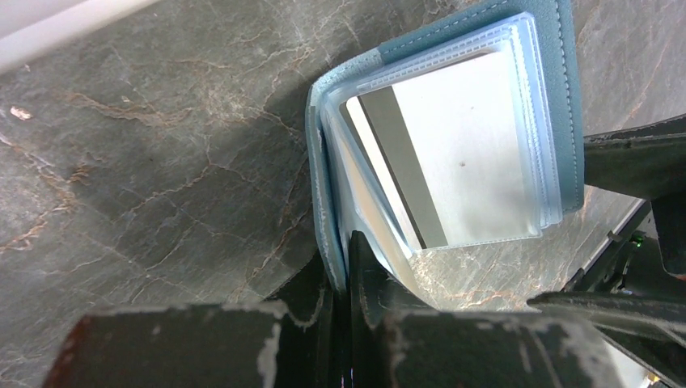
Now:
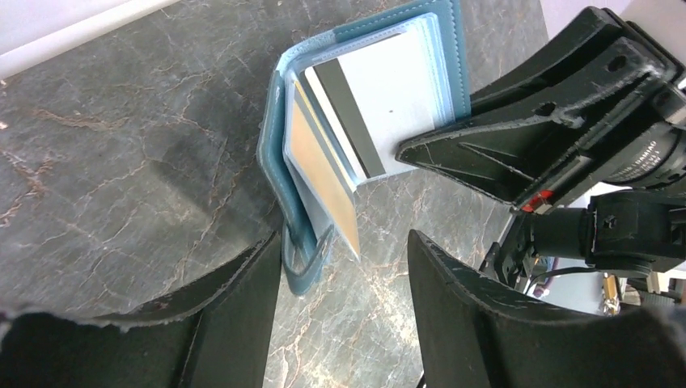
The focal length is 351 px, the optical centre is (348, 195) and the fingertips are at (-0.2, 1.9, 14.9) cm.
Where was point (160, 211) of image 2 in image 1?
[218, 232]
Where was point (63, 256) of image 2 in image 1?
[97, 286]
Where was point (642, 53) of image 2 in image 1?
out of view
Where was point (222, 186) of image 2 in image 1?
[299, 202]
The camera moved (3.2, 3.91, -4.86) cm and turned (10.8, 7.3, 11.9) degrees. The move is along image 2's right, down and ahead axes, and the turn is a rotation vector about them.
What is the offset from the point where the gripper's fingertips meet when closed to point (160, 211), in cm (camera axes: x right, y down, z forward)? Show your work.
Match in image 1: (218, 232)
Lens distortion: small
Without the rotation = (218, 232) rotated by (-10.8, -7.3, -11.9) degrees = (176, 339)
Shift in y = 339 − 211 = 128 px
Pixels from centre = 339 − 195 = 144 px
Depth = (focal length × move down − pixels from centre × move ahead) ÷ shift = (351 × 3.91 − 144 × (-4.86)) ÷ 128 = (1372.41 − (-699.84)) ÷ 128 = 2072.25 ÷ 128 = 16.2 cm
Right of the camera = (x − centre x) × depth ÷ focal length = (160 − 348) × 16.2 ÷ 351 = -8.7 cm
Down from the camera = (y − centre y) × depth ÷ focal length = (211 − 195) × 16.2 ÷ 351 = 0.7 cm
From the fingertips = (right, down, depth) − fingertips = (-8.7, 0.7, 16.2) − (-0.2, 1.9, 14.9) = (-8.5, -1.2, 1.3) cm
If I closed now, would that point be between the fingertips? no
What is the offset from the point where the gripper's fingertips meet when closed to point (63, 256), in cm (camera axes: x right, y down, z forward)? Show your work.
Match in image 1: (97, 286)
Lens distortion: small
Without the rotation = (97, 286) rotated by (-10.8, -7.3, -11.9) degrees = (32, 444)
Shift in y = 444 − 256 = 188 px
Pixels from centre = 444 − 195 = 249 px
Depth = (focal length × move down − pixels from centre × move ahead) ÷ shift = (351 × 3.91 − 249 × (-4.86)) ÷ 188 = (1372.41 − (-1210.14)) ÷ 188 = 2582.55 ÷ 188 = 13.7 cm
Right of the camera ≈ -11.3 cm
Down from the camera ≈ 2.4 cm
From the fingertips = (right, down, depth) − fingertips = (-11.3, 2.4, 13.7) − (-0.2, 1.9, 14.9) = (-11.1, 0.5, -1.2) cm
If I closed now, would that point be between the fingertips? no
